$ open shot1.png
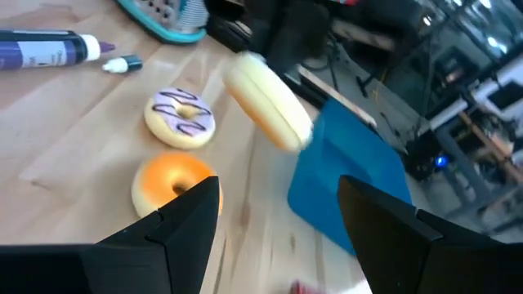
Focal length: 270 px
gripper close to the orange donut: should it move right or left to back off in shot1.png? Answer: right
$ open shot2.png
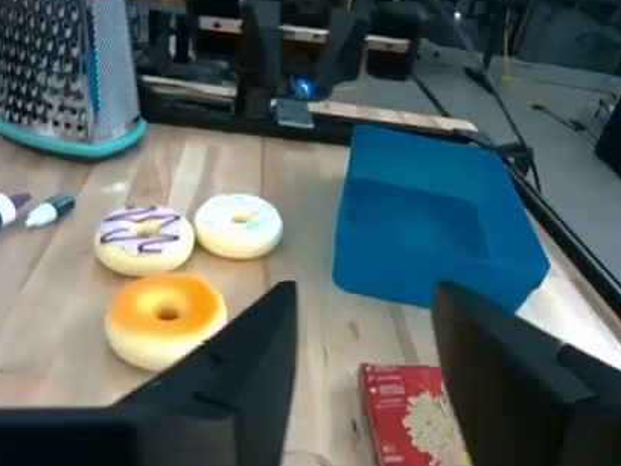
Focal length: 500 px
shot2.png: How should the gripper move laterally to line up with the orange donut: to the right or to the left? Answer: left
